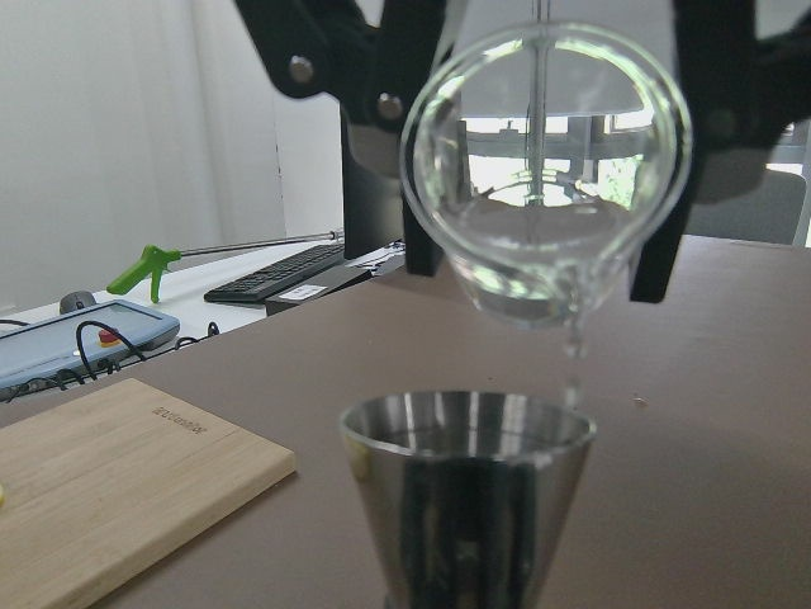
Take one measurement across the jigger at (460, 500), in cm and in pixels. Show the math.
Physical size ≈ 3.5 cm
Endpoints: (363, 500), (570, 500)
Apparent size = 570 - 363 = 207 px
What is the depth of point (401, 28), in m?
0.110
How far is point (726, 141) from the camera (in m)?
0.108
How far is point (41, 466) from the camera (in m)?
0.447
